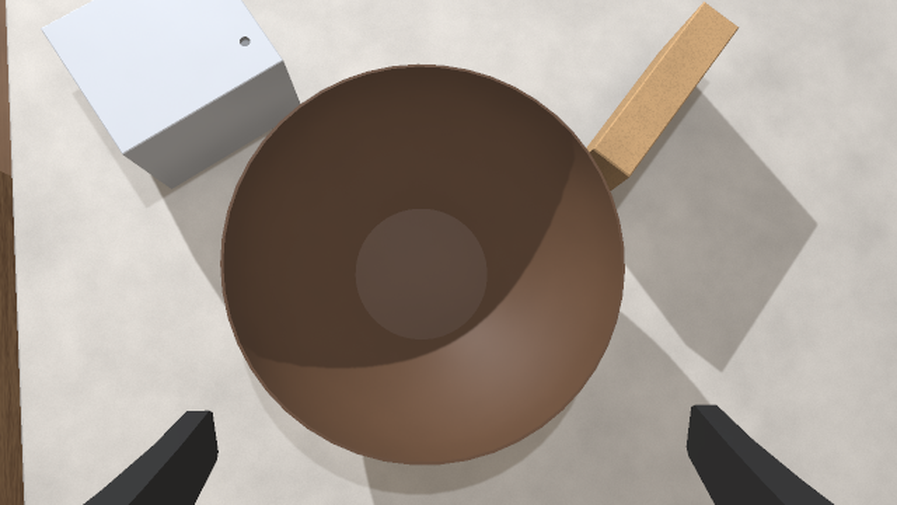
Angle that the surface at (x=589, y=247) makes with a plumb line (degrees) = 30 degrees
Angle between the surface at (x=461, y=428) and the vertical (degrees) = 31 degrees
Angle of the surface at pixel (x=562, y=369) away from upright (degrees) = 27 degrees
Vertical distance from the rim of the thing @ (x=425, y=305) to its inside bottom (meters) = 0.071 metres
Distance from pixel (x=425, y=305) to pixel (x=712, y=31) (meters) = 0.214 metres
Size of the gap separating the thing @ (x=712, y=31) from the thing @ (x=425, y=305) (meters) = 0.012 metres
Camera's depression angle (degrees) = 80 degrees
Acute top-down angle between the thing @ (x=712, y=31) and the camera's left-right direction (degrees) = 53 degrees
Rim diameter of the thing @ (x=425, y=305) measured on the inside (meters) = 0.182 metres
